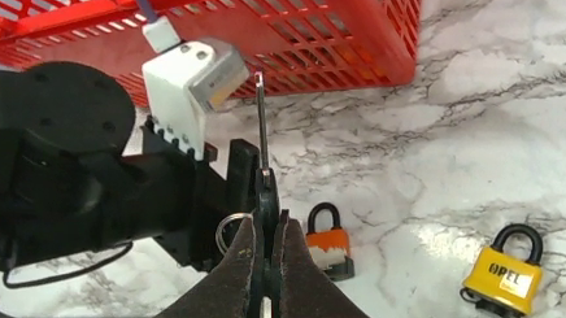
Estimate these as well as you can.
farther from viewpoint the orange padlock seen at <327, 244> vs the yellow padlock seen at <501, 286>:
the orange padlock
